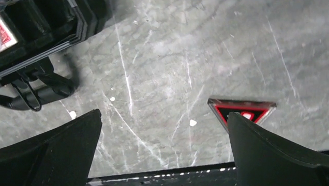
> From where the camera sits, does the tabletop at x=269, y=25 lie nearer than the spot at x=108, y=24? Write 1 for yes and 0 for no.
1
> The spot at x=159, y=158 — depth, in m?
It's about 0.329 metres away.
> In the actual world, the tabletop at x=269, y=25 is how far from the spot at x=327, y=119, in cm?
Roughly 11.9 centimetres.
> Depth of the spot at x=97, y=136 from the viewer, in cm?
The depth is 14.7 centimetres.
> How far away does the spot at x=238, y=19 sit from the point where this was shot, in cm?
19.9 centimetres or so.
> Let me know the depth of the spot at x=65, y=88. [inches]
10.9 inches or so.
